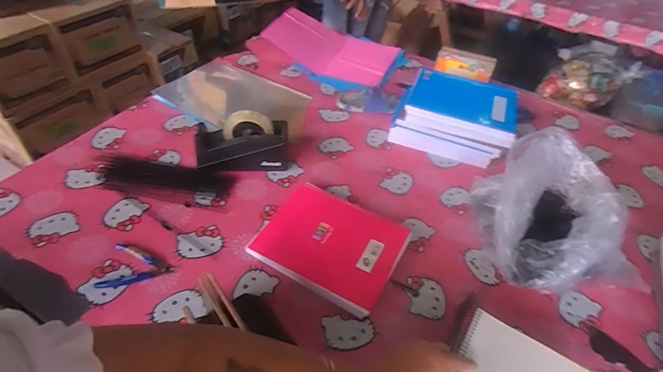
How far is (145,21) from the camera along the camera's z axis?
2423 mm

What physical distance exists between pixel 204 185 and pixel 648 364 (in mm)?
901

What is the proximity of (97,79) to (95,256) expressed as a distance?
1.682 metres

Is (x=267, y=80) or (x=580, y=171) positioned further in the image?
(x=267, y=80)

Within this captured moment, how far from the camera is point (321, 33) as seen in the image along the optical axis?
1.447m

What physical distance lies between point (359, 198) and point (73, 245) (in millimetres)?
576

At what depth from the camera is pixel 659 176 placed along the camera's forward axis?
1.016m

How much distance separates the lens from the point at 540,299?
2.311ft

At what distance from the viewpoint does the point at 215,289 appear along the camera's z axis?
21.59 inches

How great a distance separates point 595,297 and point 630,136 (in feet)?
2.126

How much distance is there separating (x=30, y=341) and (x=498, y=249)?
707 mm

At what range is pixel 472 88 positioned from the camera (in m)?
1.014

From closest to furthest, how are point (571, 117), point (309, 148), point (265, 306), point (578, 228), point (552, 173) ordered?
point (265, 306), point (578, 228), point (552, 173), point (309, 148), point (571, 117)

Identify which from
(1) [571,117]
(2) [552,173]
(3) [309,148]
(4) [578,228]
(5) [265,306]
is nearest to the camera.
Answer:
(5) [265,306]

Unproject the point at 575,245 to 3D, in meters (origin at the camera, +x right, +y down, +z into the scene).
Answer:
(0.447, 0.109, 0.702)

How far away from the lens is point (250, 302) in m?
0.666

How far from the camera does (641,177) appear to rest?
3.328ft

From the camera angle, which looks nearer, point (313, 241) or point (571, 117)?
point (313, 241)

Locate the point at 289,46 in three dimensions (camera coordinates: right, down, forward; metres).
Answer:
(-0.158, -0.521, 1.434)

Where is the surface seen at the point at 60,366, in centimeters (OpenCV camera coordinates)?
(-18.6, 12.4, 26.3)

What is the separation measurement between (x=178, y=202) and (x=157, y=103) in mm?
394

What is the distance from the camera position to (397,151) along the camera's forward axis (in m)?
0.991

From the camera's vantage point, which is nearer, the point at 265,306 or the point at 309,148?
the point at 265,306
